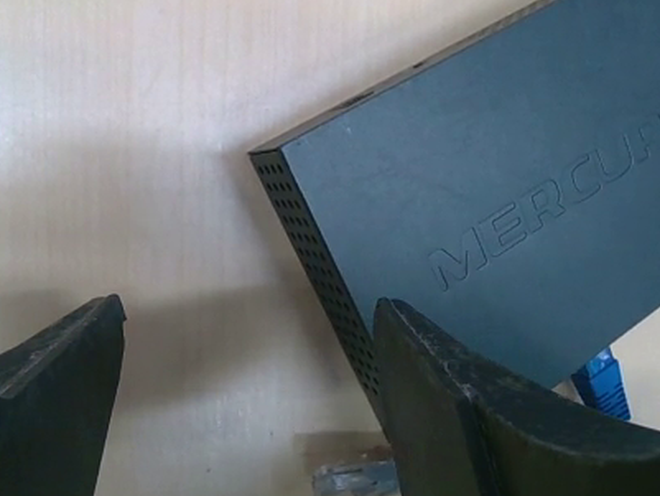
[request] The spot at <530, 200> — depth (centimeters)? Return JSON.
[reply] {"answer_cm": 18.3}
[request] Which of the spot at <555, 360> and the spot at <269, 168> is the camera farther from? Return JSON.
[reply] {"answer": "spot at <555, 360>"}
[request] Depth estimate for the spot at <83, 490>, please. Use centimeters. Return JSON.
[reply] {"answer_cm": 11.8}
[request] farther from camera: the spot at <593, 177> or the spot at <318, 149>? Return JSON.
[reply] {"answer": "spot at <593, 177>"}
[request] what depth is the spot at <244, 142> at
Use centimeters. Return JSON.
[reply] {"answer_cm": 17.3}
